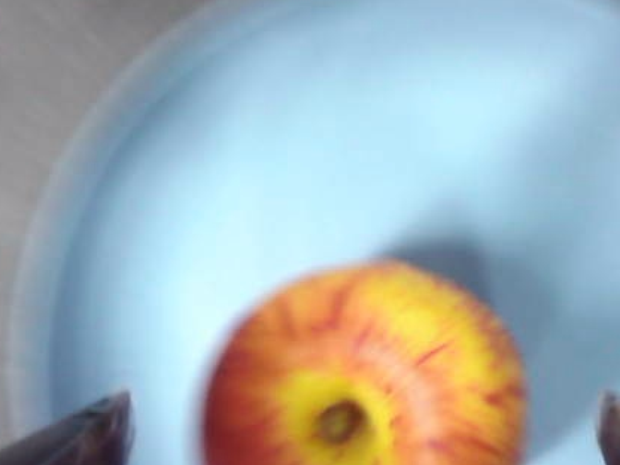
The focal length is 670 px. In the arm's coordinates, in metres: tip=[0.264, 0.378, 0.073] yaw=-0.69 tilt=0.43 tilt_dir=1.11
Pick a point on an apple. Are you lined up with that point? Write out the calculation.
Apple: pixel (364, 429)
Going straight down, the gripper lands at: (370, 409)
Error right in the picture ≈ 0.000 m
Error up in the picture ≈ -0.003 m
Picture right, in the arm's axes = (cos(yaw), sin(yaw)) = (cos(-0.69), sin(-0.69)) = (0.771, -0.637)
Picture up, in the arm's axes = (-sin(yaw), cos(yaw)) = (0.637, 0.771)
Move = error right · picture right + error up · picture up = 0.000 · (0.771, -0.637) + (-0.003) · (0.637, 0.771) = (-0.002, -0.002) m
Goal = tip + move = (0.264, 0.378) + (-0.002, -0.002) = (0.262, 0.376) m
Distance to move = √((-0.002)² + (-0.002)²) = 0.003 m
Lined up (within 0.02 m)? 0.003 < 0.02, so yes
